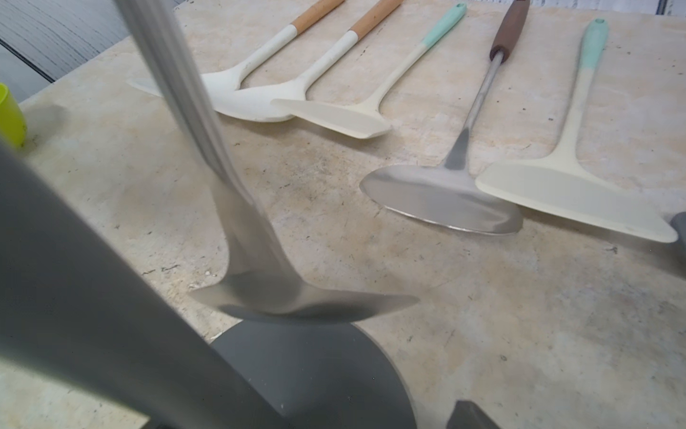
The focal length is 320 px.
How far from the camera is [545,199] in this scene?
7.27 inches

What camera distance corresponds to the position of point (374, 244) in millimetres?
225

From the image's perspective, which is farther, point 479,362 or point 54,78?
point 54,78

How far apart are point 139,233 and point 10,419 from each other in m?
0.130

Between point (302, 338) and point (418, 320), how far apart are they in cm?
6.9

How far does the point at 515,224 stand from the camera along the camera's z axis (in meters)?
0.216

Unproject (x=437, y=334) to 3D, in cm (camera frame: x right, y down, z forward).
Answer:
(5.3, 6.4, 18.5)

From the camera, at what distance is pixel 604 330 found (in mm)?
180

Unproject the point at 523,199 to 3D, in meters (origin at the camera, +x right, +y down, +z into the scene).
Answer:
(0.098, -0.007, 0.183)

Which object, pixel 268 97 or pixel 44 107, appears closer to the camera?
pixel 268 97

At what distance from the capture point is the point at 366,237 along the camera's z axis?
229mm

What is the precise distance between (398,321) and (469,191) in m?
0.096

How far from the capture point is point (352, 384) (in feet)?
0.555

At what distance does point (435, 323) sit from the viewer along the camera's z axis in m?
0.189

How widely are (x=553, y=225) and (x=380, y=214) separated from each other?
11.2cm

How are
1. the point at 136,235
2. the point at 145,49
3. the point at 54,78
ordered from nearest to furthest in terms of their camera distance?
1. the point at 145,49
2. the point at 136,235
3. the point at 54,78

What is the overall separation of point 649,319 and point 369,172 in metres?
0.182

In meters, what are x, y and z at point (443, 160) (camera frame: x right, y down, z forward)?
(0.078, -0.039, 0.262)

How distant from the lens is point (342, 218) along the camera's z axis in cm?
24.1

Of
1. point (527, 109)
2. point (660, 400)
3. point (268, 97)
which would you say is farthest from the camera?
point (268, 97)

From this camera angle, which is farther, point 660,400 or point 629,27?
point 629,27

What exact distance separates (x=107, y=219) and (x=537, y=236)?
0.333 meters

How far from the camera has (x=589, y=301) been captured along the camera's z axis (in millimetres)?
190
